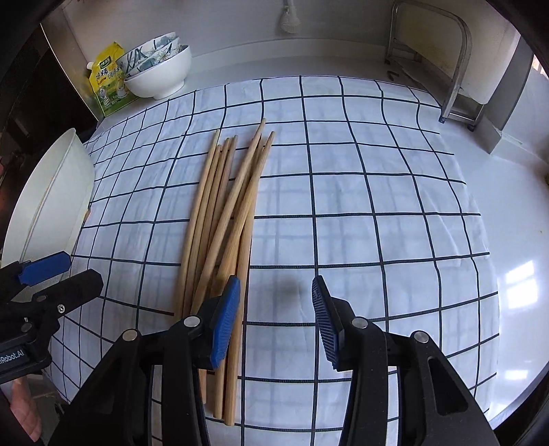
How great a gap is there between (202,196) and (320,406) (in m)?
0.183

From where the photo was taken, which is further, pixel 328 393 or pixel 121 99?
pixel 121 99

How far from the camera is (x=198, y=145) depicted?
0.673 ft

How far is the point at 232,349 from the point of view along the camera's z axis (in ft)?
0.389

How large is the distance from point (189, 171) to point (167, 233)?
67mm

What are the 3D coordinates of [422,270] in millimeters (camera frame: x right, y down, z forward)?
(107, 27, 125)

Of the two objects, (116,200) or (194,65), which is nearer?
(116,200)

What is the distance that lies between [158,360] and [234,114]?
247mm

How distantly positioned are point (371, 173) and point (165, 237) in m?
0.185

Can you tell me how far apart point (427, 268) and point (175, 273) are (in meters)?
0.192

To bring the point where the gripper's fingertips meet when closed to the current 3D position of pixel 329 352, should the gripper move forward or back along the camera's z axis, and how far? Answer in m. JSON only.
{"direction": "back", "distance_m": 0.052}

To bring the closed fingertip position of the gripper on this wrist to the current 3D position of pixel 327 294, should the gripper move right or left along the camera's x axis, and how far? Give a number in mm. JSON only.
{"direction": "right", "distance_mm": 24}

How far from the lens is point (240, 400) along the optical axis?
10.6 cm

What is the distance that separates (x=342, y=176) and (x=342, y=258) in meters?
0.070

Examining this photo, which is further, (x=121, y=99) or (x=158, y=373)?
(x=121, y=99)

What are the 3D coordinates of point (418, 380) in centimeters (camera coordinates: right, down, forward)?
(4.6, 4.7, 4.4)

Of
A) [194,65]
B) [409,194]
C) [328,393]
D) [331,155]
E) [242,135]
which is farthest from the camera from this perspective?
[194,65]

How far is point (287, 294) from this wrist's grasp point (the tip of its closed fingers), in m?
0.009

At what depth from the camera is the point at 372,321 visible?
0.390 feet

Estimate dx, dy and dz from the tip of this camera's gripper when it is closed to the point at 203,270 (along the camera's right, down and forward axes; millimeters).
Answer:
(-49, -12, 6)

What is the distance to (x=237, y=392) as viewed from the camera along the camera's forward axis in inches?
4.29

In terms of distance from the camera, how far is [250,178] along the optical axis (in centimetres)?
16.9

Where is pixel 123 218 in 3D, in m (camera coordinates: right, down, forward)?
(-0.158, -0.016, 0.178)

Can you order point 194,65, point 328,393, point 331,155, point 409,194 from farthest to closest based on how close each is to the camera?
point 194,65 → point 331,155 → point 409,194 → point 328,393

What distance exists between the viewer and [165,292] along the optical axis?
0.144 metres

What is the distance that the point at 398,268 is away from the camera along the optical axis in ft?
0.426

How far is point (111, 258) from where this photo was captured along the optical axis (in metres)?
0.161
